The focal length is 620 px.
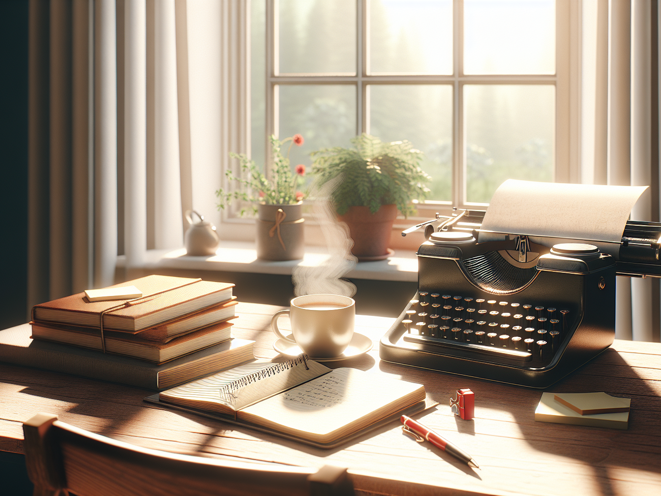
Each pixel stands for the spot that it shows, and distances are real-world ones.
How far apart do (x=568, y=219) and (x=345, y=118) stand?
50.0 inches

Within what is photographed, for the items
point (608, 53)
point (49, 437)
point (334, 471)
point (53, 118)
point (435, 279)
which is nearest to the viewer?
point (334, 471)

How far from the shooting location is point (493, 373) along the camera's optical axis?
0.89 m

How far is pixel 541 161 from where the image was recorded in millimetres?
2020

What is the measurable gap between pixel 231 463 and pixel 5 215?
2.22m

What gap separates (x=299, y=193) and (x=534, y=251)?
3.26ft

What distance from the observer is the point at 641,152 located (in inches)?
61.1

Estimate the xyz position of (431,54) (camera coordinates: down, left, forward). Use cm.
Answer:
(-66, -35, 211)

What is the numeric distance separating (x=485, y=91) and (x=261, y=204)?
84 centimetres

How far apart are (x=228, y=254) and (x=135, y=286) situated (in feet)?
3.18

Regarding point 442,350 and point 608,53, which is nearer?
point 442,350

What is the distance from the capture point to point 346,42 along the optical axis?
218 cm

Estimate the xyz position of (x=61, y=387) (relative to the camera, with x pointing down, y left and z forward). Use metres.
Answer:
(0.20, 0.38, 0.91)

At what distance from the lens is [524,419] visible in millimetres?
768

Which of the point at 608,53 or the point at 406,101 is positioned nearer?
the point at 608,53

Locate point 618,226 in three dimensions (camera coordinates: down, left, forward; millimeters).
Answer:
(-35, -468, 987)

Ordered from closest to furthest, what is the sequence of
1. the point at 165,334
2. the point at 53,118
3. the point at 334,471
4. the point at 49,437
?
the point at 334,471 → the point at 49,437 → the point at 165,334 → the point at 53,118

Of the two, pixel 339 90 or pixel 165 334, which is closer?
pixel 165 334

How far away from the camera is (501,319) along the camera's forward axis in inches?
39.7

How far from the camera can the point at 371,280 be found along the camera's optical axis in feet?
5.91

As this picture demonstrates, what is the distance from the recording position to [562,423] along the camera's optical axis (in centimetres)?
75

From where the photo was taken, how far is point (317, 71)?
2228 millimetres

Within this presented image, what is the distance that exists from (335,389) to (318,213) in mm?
1325
